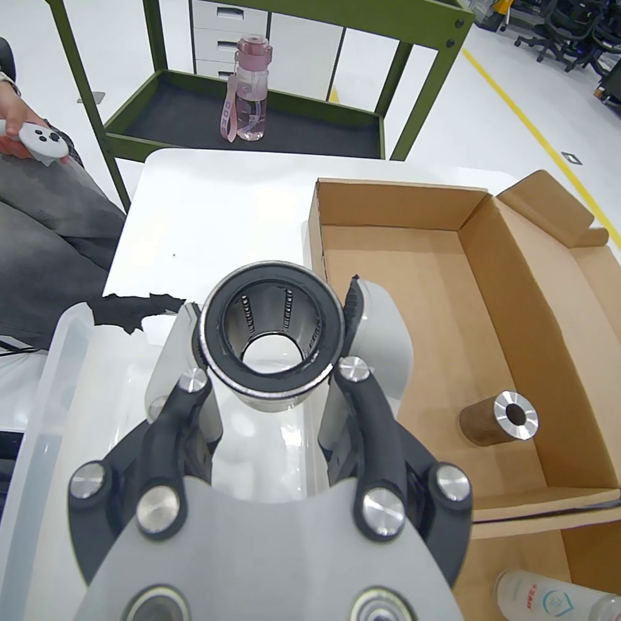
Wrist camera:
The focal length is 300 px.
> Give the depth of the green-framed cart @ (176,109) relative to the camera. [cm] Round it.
The green-framed cart @ (176,109) sits about 81 cm away.
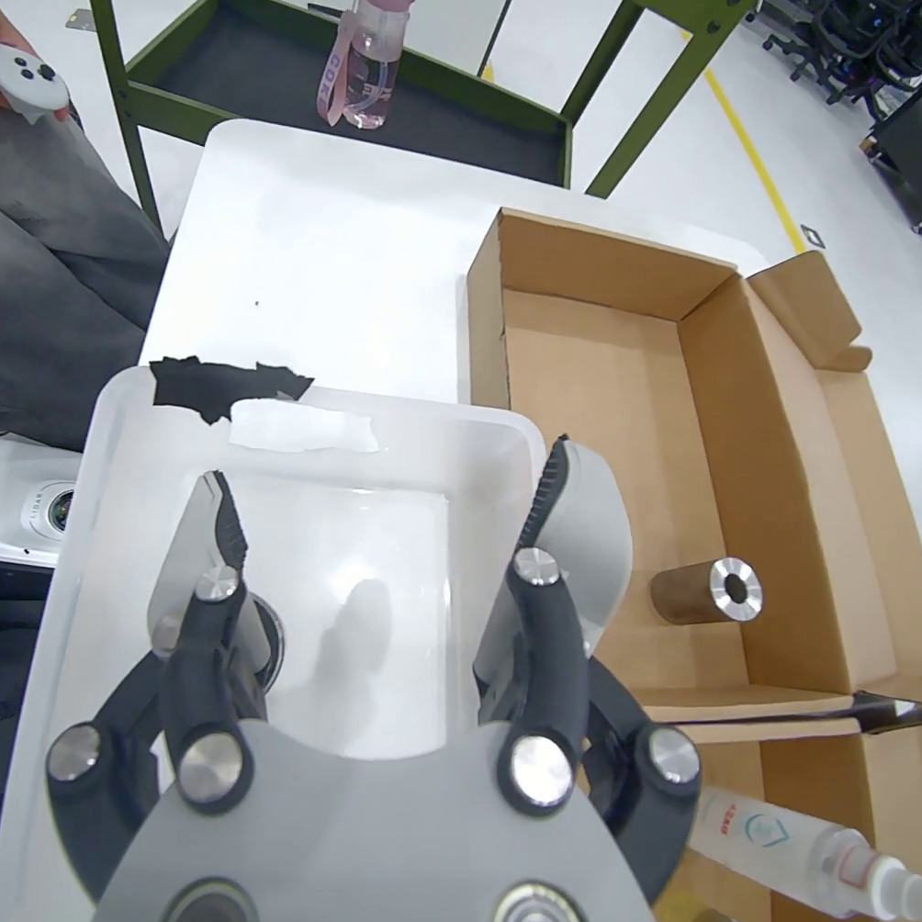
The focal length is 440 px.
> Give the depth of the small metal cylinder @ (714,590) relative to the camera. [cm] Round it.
The small metal cylinder @ (714,590) sits about 25 cm away.
